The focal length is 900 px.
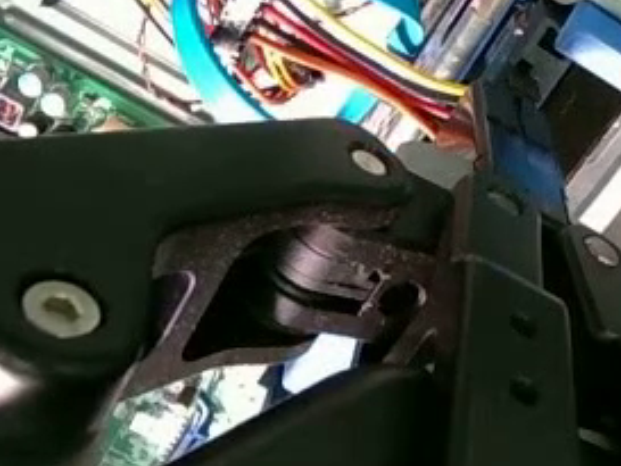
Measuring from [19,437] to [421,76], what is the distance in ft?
0.36

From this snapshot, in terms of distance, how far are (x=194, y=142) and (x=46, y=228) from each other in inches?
0.98

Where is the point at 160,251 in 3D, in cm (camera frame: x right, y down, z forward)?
(-1.4, 0.2, 8.9)

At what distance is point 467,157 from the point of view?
5.68 inches

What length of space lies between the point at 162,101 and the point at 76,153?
238 mm

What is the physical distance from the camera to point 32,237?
0.263 ft

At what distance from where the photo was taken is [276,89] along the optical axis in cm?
25.6

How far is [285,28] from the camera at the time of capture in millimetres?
169

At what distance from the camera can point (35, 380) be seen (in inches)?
2.78

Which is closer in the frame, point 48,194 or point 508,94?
point 48,194

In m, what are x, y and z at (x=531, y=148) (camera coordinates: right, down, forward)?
(0.036, -0.014, 0.142)

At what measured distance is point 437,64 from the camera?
174 mm

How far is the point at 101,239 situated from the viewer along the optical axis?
8.3 centimetres

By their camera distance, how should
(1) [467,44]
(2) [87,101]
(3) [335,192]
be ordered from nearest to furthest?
1. (3) [335,192]
2. (1) [467,44]
3. (2) [87,101]

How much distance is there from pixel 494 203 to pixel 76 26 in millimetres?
234

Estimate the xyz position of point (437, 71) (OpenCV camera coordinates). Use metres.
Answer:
(0.024, -0.031, 0.169)

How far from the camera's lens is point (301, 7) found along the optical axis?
16.5 cm

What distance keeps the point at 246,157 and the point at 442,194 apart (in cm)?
3.5

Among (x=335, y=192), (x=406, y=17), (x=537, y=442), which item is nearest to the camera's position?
(x=537, y=442)

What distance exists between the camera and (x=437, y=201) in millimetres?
126

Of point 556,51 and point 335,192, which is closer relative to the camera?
point 335,192

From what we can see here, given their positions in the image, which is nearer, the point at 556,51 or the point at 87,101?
the point at 556,51

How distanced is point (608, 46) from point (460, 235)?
50 mm
